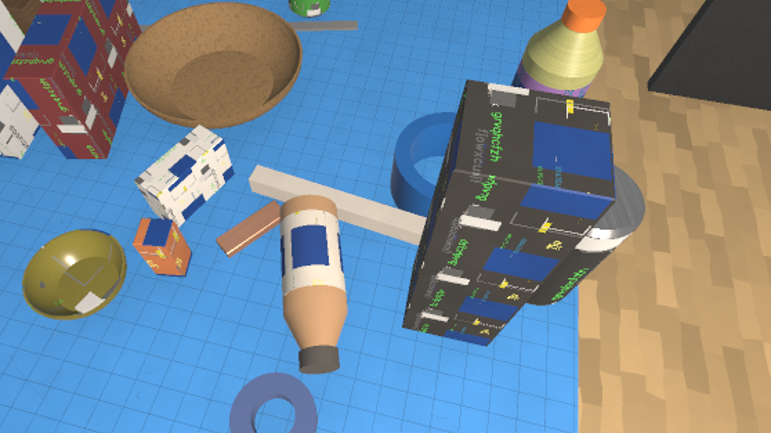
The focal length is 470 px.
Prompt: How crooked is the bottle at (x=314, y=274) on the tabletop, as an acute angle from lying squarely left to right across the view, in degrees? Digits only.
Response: 82

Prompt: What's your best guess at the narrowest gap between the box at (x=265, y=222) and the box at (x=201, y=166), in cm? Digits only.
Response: 4.1

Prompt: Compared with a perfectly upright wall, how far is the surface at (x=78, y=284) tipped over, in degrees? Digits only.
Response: 90

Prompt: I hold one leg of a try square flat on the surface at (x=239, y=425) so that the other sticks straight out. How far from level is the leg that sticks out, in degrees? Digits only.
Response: 90

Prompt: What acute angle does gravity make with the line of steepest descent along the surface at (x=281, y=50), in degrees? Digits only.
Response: 47

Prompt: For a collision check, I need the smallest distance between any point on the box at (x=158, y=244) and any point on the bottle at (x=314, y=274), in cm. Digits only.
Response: 8.1

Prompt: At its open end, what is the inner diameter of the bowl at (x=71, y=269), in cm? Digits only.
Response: 7.7

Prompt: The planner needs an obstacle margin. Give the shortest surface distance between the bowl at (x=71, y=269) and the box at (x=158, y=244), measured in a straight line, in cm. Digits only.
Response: 1.6

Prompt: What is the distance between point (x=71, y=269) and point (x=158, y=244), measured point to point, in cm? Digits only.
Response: 10.7

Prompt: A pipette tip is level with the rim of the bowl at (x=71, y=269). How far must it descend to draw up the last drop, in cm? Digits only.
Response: 2.4

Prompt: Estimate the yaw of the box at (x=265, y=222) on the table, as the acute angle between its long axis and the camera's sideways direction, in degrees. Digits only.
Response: 43

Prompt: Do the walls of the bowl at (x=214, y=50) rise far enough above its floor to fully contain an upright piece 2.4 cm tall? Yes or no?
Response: Yes.

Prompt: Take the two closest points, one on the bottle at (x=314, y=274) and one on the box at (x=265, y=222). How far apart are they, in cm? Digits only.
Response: 0.8

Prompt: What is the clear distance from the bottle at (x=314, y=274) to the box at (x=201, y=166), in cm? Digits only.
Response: 7.8

